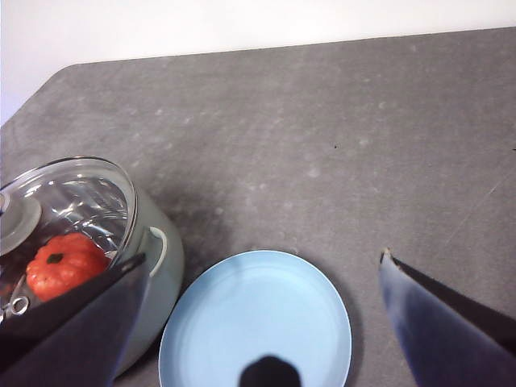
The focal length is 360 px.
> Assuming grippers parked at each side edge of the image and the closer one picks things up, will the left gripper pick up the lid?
Yes.
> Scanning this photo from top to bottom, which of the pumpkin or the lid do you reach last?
The pumpkin.
